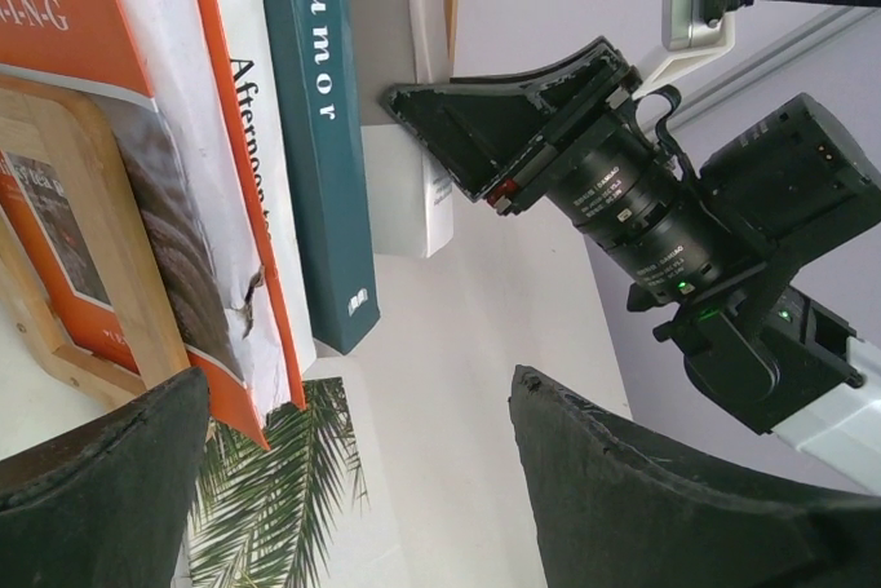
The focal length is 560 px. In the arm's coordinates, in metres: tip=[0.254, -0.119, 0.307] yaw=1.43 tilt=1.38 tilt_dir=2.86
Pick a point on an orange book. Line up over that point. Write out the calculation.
Orange book: pixel (52, 42)
Going straight down, the gripper lands at: (94, 501)
Error right in the image ≈ -0.093 m
Error up in the image ≈ 0.123 m
Image right, in the arm's axes = (cos(yaw), sin(yaw)) = (cos(1.43), sin(1.43)) = (0.140, 0.990)
Image up, in the arm's axes = (-sin(yaw), cos(yaw)) = (-0.990, 0.140)
Move = error right · image right + error up · image up = -0.093 · (0.140, 0.990) + 0.123 · (-0.990, 0.140) = (-0.135, -0.075) m
Target = tip + move = (0.254, -0.119) + (-0.135, -0.075) = (0.119, -0.194) m
Length of the move = √((-0.135)² + (-0.075)²) = 0.154 m
Lined up before moving (within 0.02 m)? 0.154 ≥ 0.02, so no
